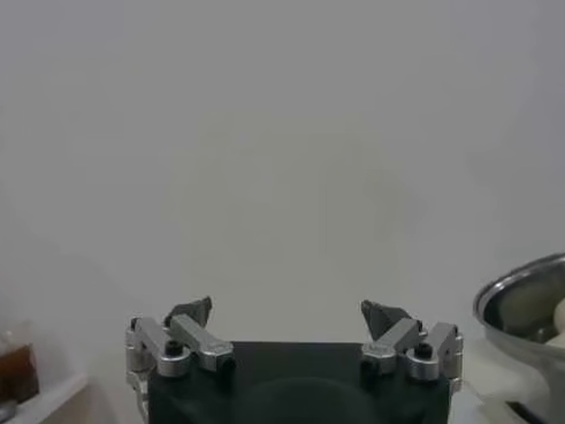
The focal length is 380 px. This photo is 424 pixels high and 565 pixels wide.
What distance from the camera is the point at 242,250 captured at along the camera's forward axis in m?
0.645

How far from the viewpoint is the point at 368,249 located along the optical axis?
0.637 m

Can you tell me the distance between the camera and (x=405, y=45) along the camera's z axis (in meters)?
0.622

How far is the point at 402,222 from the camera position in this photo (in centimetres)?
63.3

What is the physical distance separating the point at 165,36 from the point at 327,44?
0.275 metres

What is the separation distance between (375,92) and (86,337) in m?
0.655

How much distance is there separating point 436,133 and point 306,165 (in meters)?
0.219

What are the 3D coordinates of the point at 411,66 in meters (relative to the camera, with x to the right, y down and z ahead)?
(0.211, -0.238, 0.623)

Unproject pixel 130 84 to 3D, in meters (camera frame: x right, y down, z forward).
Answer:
(-0.261, -0.218, 0.642)

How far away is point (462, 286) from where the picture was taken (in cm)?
63.4

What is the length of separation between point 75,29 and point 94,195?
289 millimetres

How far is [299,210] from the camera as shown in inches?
25.14

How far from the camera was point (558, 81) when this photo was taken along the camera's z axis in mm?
614

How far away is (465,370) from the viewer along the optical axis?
32.0 centimetres

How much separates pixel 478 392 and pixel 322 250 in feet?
1.212

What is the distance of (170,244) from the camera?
2.132ft

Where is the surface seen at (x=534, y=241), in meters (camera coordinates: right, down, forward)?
(0.413, 0.048, 0.625)

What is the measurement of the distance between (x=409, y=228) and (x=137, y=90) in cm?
51.6
